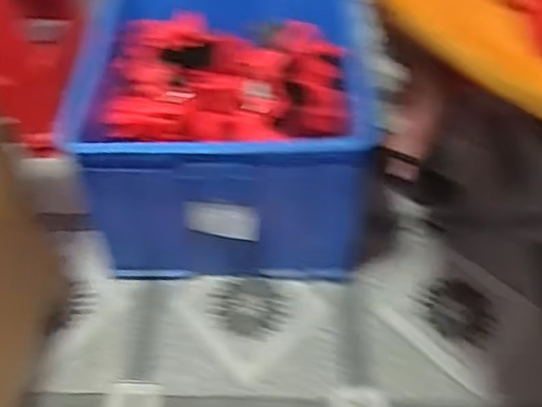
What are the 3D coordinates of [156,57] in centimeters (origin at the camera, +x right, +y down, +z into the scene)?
(-23.8, -30.1, 130.8)

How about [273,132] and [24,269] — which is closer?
[24,269]

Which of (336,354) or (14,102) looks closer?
(336,354)

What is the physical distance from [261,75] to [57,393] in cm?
70.4

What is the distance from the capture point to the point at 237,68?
4.241 feet

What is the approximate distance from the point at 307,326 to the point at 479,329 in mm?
290

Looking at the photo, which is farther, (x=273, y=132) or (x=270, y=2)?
(x=270, y=2)

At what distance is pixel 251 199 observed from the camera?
1.072m

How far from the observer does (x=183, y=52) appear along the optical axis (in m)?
1.291

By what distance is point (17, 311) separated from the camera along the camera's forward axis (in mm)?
979

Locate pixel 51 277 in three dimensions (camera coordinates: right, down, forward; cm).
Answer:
(-38.1, 12.8, 109.5)

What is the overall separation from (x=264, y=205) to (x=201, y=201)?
0.105 metres

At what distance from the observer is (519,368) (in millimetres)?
1071

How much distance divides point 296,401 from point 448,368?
0.259m

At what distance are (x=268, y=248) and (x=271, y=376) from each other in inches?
8.45

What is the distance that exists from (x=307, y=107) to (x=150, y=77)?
340 mm

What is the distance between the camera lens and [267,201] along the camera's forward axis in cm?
107.8

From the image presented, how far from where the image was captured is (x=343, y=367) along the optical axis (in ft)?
3.600

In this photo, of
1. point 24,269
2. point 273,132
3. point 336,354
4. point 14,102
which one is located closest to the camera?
point 24,269

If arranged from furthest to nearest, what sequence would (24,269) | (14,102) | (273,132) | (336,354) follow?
(14,102) > (273,132) > (336,354) > (24,269)

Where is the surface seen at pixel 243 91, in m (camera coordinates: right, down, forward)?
(-0.055, -0.227, 1.301)

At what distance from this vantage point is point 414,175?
1.356m

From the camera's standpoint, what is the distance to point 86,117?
122.2 centimetres
